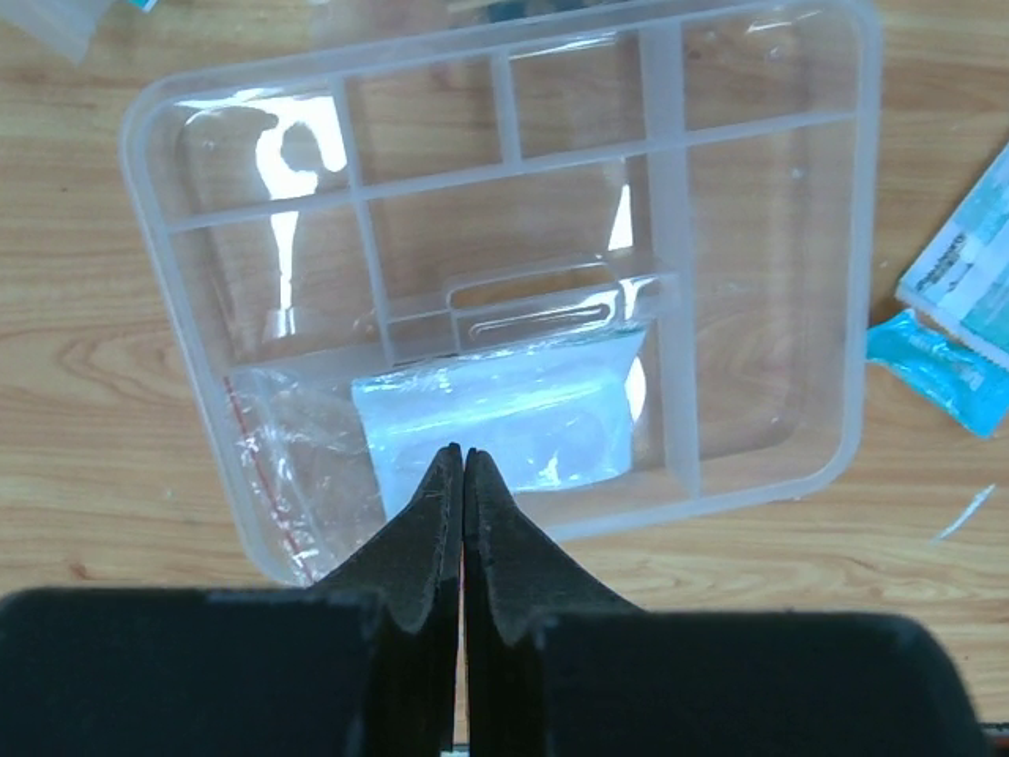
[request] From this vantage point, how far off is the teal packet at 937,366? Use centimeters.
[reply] 23.8 centimeters.
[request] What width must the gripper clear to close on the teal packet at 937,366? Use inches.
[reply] The teal packet at 937,366: about 0.8 inches.
